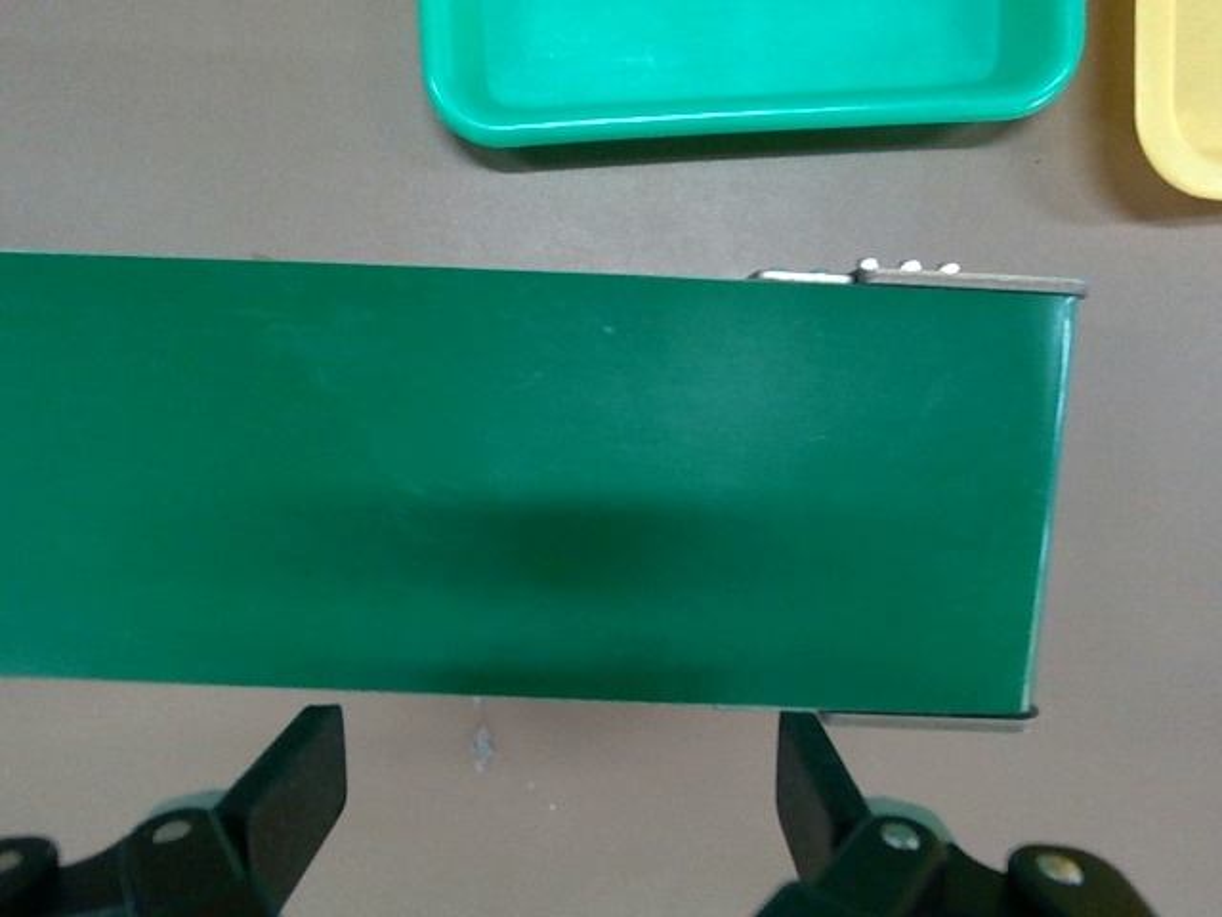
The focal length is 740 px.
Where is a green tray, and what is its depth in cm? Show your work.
Position in the image: (743, 119)
Edges: (422, 74), (1074, 74)
Apparent size = 1074 - 422 = 652 px
Real size: about 24.9 cm
Depth = focal length * real size / apparent size = 740 * 24.9 / 652 = 28.3 cm
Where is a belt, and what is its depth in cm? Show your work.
Position in the image: (535, 497)
Edges: (522, 695), (538, 273)
Apparent size = sqrt((538 - 522)^2 + (695 - 273)^2) = 422 px
Real size: about 14.7 cm
Depth = focal length * real size / apparent size = 740 * 14.7 / 422 = 25.8 cm
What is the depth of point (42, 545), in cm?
25.8
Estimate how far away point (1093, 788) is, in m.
0.342
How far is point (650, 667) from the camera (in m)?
0.261
